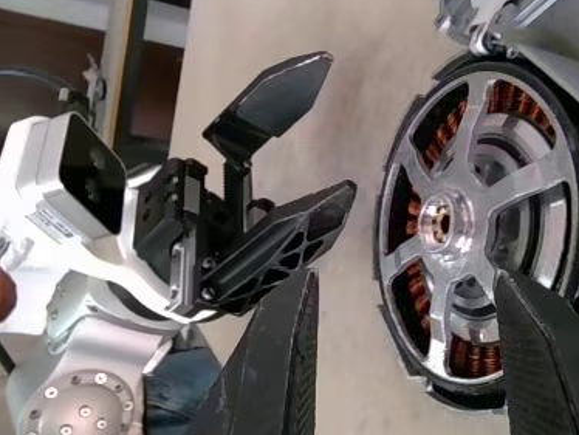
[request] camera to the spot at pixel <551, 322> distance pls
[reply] Approx. 0.080 metres
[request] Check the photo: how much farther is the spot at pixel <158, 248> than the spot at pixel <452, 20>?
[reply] Approx. 0.053 metres
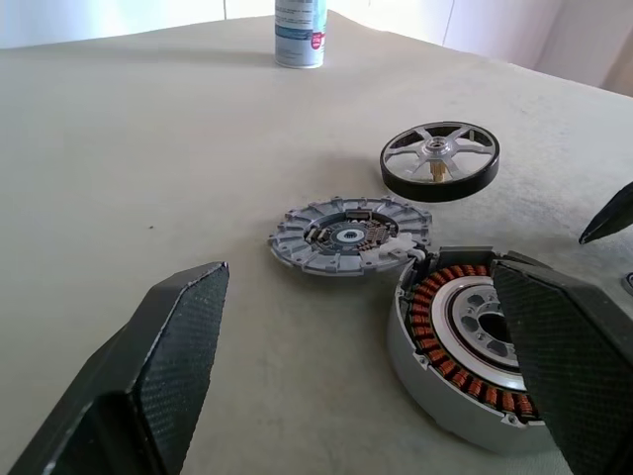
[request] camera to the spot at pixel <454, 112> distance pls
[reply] Approx. 0.386 metres
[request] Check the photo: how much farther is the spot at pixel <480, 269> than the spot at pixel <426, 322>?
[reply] Approx. 0.023 metres
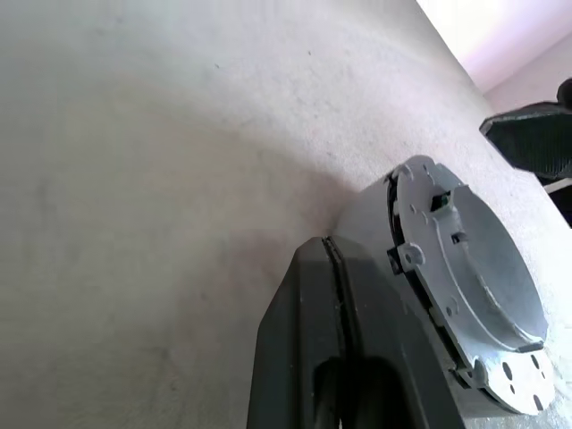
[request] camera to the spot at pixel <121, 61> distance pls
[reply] Approx. 0.120 metres
